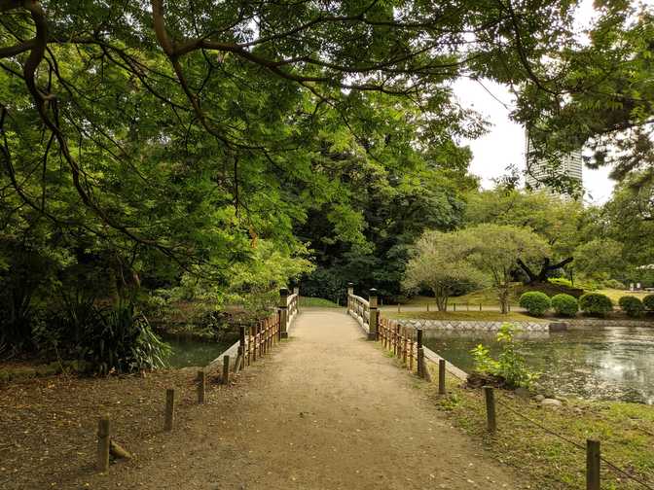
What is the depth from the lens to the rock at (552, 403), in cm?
728.1
